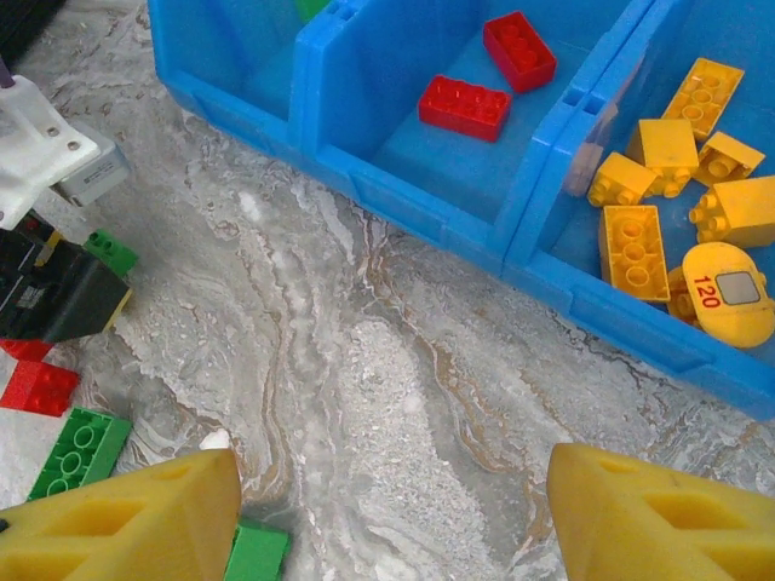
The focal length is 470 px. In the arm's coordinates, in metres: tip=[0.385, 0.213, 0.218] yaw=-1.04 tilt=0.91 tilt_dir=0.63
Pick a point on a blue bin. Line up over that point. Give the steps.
Blue bin: pixel (400, 200)
Spot straight below the gripper: (439, 505)
Offset right in the image ≈ -0.010 m
Offset up in the image ≈ 0.171 m
Image right, in the arm's axes = (cos(yaw), sin(yaw)) = (cos(-1.04), sin(-1.04)) = (0.506, -0.862)
Image up, in the arm's axes = (-sin(yaw), cos(yaw)) = (0.862, 0.506)
Move = offset right × image right + offset up × image up = -0.010 × (0.506, -0.862) + 0.171 × (0.862, 0.506) = (0.142, 0.095) m
Target = tip + move = (0.385, 0.213) + (0.142, 0.095) = (0.527, 0.308) m
Length of the move = √(0.142² + 0.095²) = 0.171 m
Lined up to begin with (within 0.02 m)? 0.171 ≥ 0.02, so no
